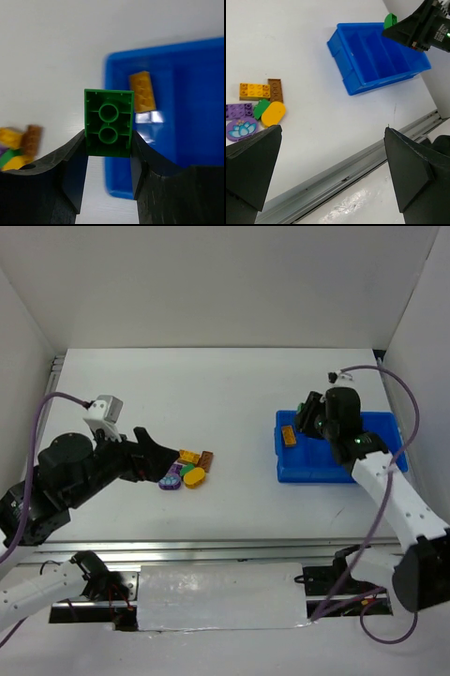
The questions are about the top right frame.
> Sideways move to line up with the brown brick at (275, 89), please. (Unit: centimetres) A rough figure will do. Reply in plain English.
Relative to the jaws, the side-to-side position of the brown brick at (275, 89) is 15 centimetres to the left.
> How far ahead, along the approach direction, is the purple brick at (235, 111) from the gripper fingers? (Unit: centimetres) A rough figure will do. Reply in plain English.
In the pointing direction, the distance still to close between the jaws and the purple brick at (235, 111) is 17 centimetres.
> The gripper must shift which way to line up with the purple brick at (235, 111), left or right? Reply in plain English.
For alignment with the purple brick at (235, 111), the direction of travel is left.
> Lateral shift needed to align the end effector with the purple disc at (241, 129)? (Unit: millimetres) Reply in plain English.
The arm's lateral step to align the jaws with the purple disc at (241, 129) is 193 millimetres to the left.
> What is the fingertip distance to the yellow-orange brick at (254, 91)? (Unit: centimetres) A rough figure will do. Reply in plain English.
From the fingertips, the distance to the yellow-orange brick at (254, 91) comes to 33 centimetres.
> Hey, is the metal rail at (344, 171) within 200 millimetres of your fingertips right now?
nope
